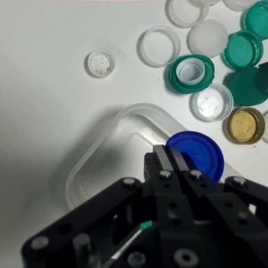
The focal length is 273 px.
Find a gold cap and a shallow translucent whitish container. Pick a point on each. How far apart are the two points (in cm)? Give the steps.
Gold cap: at (245, 126), depth ≈ 28.9 cm
Shallow translucent whitish container: at (114, 156), depth ≈ 27.4 cm
Difference across the image ≈ 14.2 cm
Depth difference = 28.9 - 27.4 = 1.5 cm
Total distance = sqrt(difference across the image^2 + depth difference^2) = sqrt(14.2^2 + 1.5^2) = 14.3 cm
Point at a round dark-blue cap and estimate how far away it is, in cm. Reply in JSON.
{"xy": [199, 152], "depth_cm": 17.3}
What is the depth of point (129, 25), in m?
0.28
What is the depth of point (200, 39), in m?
0.28
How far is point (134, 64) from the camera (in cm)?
27.7
